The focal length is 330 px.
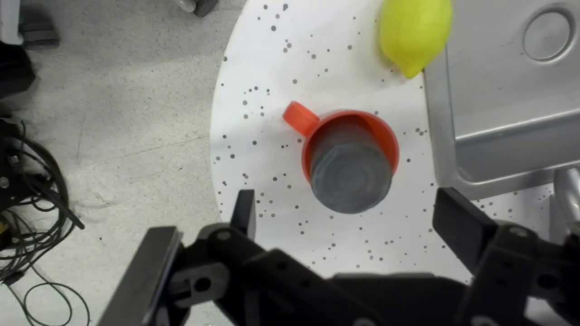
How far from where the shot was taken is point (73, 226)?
929mm

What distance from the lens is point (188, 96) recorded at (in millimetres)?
804

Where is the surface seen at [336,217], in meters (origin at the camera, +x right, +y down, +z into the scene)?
(0.037, 0.043, 0.262)

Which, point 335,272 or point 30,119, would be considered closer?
point 335,272

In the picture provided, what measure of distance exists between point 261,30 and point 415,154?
0.456ft

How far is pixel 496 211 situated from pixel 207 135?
69.3 cm

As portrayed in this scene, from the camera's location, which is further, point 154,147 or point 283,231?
point 154,147

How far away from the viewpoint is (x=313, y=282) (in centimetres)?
8.5

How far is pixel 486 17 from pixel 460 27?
0.070ft

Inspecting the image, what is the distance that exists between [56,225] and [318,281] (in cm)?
107.2

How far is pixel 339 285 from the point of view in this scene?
0.291ft

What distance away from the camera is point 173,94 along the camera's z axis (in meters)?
0.804

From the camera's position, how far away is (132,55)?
2.546 feet

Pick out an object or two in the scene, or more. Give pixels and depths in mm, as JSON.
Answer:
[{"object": "orange cup", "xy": [383, 136], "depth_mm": 193}, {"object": "grey cup", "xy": [350, 179], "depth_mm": 174}, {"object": "yellow-green lemon", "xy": [414, 34], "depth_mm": 180}]

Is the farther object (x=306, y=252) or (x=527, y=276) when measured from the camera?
(x=306, y=252)

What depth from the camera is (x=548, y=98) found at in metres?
0.290

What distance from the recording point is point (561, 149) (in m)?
0.259

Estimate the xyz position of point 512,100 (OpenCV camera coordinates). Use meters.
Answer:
(0.195, -0.055, 0.291)
